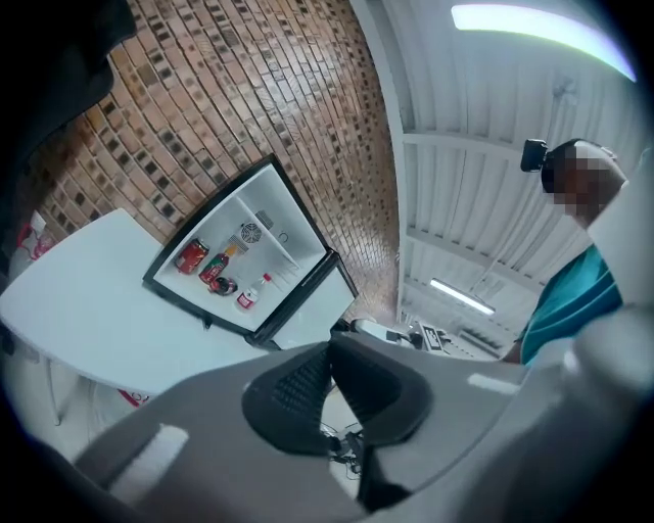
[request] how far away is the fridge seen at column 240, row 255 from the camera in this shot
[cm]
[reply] 55.3 cm.
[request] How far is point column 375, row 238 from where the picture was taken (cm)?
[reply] 155.2 cm.
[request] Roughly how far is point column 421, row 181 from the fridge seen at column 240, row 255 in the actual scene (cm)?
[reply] 203.4 cm.
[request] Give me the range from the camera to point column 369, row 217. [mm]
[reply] 1316 mm.
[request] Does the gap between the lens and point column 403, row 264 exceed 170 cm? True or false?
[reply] True.
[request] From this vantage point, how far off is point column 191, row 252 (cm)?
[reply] 34.9 cm.
